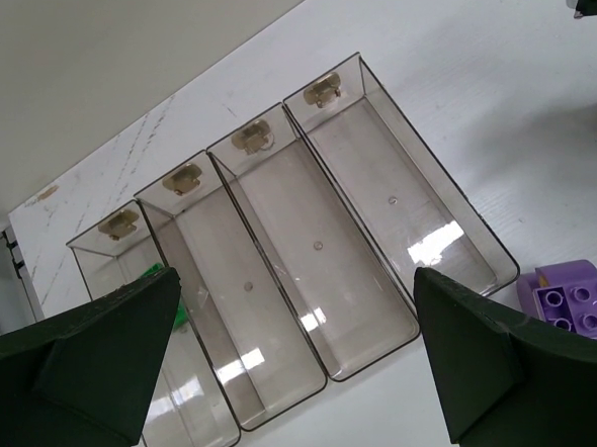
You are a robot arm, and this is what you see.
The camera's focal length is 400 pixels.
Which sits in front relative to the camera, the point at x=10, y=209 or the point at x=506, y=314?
the point at x=506, y=314
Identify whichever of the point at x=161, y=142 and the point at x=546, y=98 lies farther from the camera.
the point at x=161, y=142
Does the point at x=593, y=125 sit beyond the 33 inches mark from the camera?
nope
